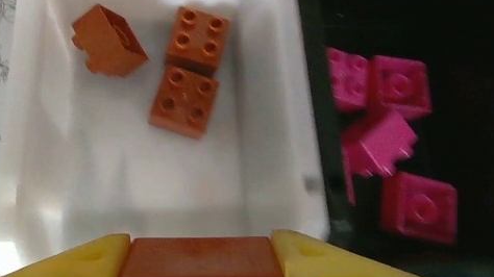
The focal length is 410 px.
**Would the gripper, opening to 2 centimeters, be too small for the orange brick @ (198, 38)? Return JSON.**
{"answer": true}

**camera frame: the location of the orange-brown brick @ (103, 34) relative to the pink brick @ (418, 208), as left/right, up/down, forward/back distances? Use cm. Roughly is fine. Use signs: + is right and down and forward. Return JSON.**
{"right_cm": -17, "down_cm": -9, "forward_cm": -1}

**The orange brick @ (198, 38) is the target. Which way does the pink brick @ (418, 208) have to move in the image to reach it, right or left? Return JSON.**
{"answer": "left"}

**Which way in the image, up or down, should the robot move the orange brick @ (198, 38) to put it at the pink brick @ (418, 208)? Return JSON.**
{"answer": "down"}

